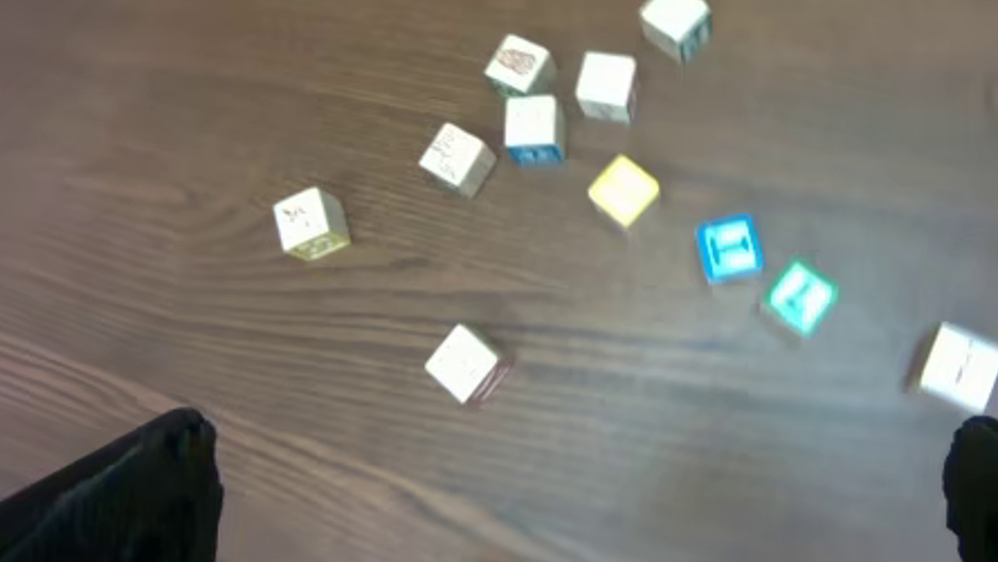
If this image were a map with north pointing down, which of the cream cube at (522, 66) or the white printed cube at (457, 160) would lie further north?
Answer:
the white printed cube
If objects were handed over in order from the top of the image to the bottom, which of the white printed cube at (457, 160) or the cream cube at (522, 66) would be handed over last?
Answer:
the white printed cube
